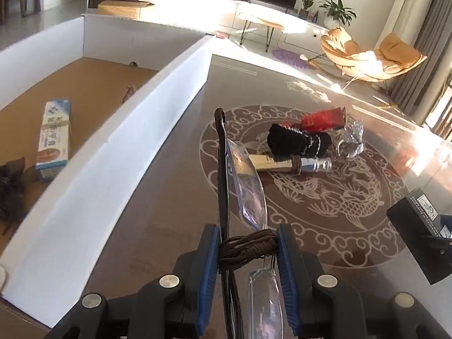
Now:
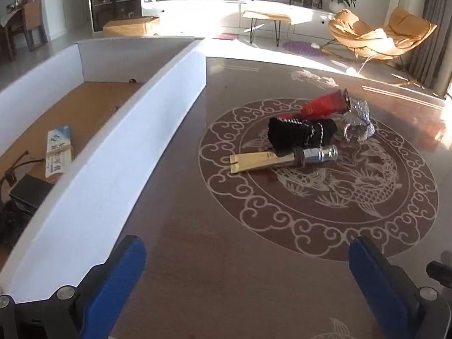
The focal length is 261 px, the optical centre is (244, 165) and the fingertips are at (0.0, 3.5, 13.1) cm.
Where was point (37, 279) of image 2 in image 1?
[44, 261]
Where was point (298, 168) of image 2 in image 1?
[294, 175]
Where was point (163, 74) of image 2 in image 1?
[177, 65]
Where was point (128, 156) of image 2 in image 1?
[138, 140]
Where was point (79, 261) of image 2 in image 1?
[82, 243]
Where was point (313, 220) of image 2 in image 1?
[306, 225]
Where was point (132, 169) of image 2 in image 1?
[139, 154]
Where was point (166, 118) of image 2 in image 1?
[171, 109]
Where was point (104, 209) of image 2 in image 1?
[111, 191]
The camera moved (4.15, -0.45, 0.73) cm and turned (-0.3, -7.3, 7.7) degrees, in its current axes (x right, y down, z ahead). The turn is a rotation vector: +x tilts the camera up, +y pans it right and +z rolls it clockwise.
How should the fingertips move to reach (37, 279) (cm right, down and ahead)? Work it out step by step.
Match in image 1: (44, 261)
Lens distortion: too large to triangulate
Depth: about 11.3 cm
Right of the camera: about -12.9 cm
Down from the camera: about 7.1 cm
Offset = (right, down, depth) - fingertips = (-12.9, 7.1, 11.3) - (0.0, 3.5, 13.1) = (-12.9, 3.6, -1.8) cm
Between the fingers? no
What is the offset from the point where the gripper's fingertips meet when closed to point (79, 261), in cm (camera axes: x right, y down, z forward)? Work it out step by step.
Match in image 1: (82, 243)
Lens distortion: too large to triangulate
Depth: about 16.6 cm
Right of the camera: about -13.1 cm
Down from the camera: about 7.6 cm
Offset = (right, down, depth) - fingertips = (-13.1, 7.6, 16.6) - (0.0, 3.5, 13.1) = (-13.1, 4.1, 3.5) cm
Between the fingers? no
